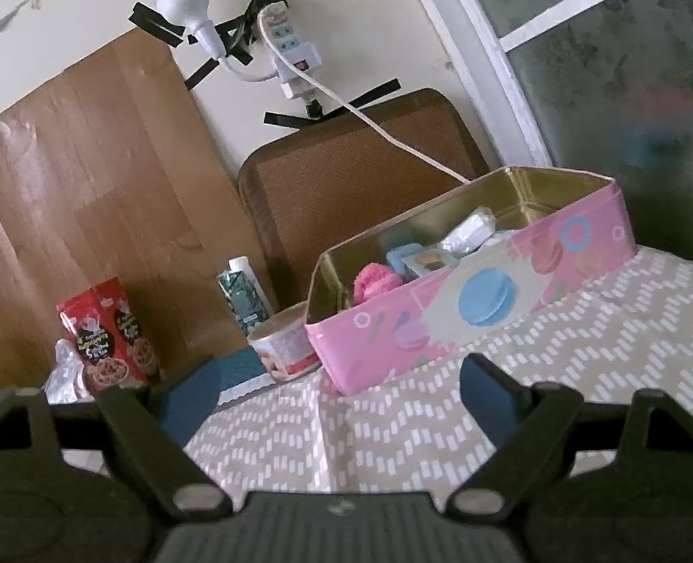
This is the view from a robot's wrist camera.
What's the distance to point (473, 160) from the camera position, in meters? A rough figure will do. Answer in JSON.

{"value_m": 0.68}

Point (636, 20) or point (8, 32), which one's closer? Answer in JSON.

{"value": "point (636, 20)"}

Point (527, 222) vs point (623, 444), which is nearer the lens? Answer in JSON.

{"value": "point (623, 444)"}

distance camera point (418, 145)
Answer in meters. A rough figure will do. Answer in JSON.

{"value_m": 0.67}

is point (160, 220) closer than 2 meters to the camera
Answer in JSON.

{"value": true}

